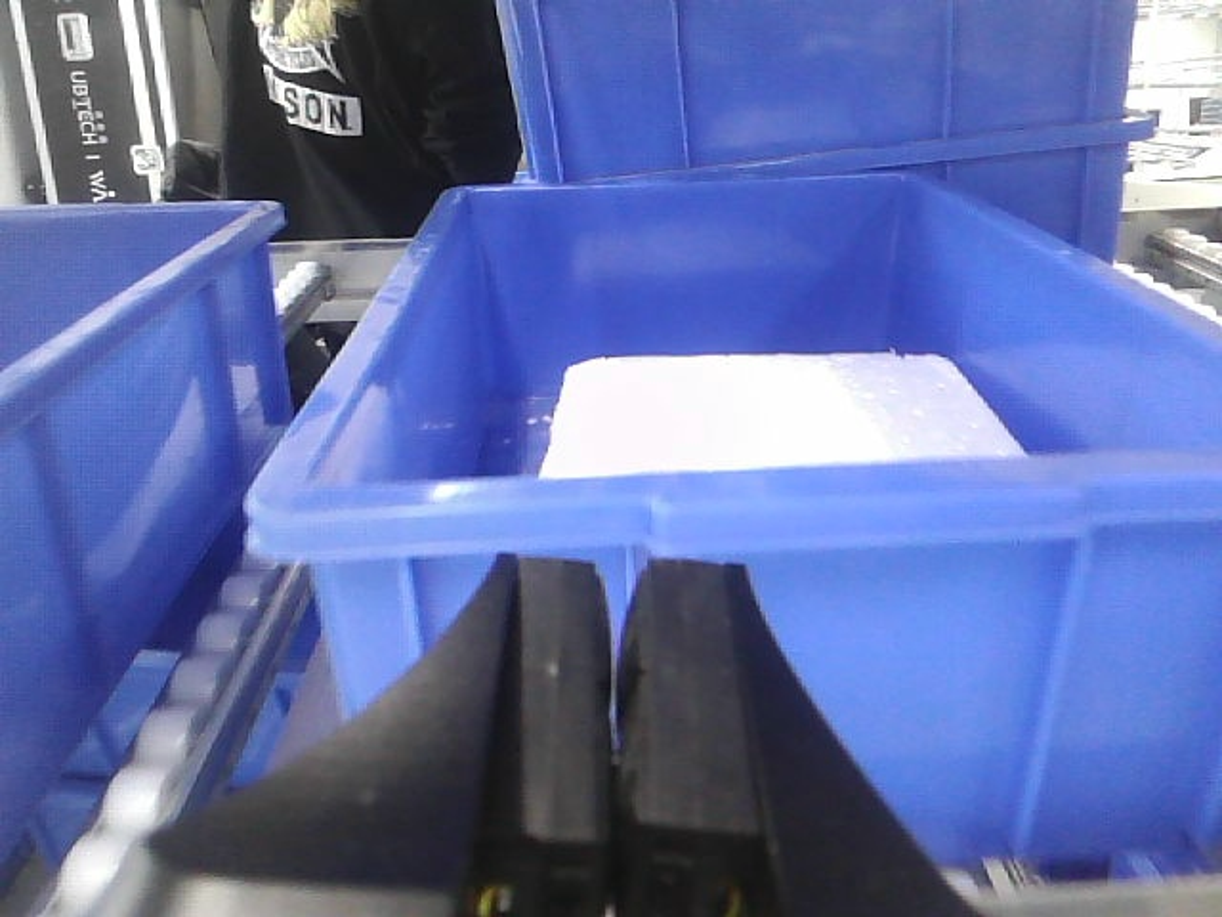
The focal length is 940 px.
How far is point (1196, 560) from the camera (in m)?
0.283
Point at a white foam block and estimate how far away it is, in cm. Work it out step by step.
Pixel: (783, 409)
Edge pixels: (551, 420), (982, 398)
Apparent size = sqrt((982 - 551)**2 + (420 - 398)**2) = 432 px
Physical size ~ 23.7 cm
Distance from the camera = focal length * physical size / apparent size = 940 * 23.7 / 432 = 51.6 cm
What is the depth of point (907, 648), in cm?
29.4
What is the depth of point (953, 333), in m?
0.588
